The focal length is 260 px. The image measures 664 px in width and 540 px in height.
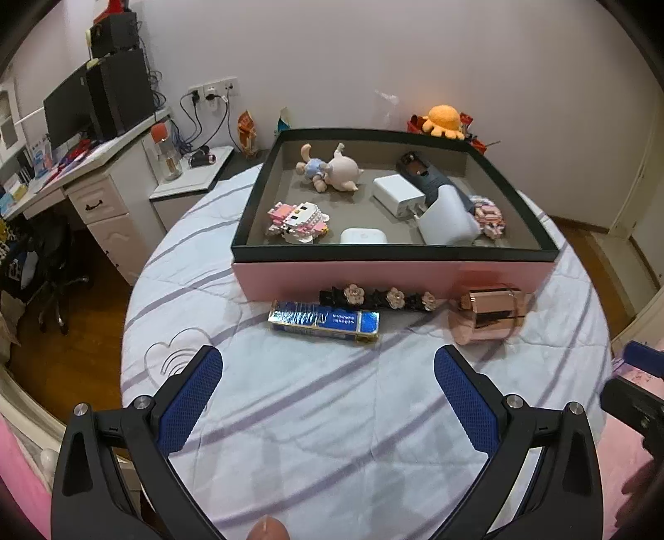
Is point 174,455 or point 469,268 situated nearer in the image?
point 174,455

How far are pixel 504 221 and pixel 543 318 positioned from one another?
123mm

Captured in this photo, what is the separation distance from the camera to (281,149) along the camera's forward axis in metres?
0.31

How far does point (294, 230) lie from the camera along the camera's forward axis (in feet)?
0.72

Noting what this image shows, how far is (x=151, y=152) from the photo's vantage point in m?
0.79

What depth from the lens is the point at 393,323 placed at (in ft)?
0.62

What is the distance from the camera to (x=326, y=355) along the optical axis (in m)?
0.17

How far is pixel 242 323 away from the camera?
0.19 metres

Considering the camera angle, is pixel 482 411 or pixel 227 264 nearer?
pixel 482 411

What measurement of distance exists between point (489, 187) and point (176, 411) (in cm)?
36.7

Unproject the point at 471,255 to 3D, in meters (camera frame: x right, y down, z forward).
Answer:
(0.105, -0.013, 0.163)

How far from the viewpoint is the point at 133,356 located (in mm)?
163

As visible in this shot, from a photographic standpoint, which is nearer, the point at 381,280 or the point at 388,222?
the point at 381,280

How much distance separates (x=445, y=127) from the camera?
851 mm

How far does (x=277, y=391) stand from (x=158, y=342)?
108mm

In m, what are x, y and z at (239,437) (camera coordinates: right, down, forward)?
(-0.055, 0.104, 0.132)

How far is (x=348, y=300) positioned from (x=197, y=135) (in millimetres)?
1258

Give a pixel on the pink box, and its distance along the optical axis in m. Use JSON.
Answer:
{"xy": [394, 276], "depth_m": 0.178}

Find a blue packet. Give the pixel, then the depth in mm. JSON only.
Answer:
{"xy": [323, 320], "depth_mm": 178}
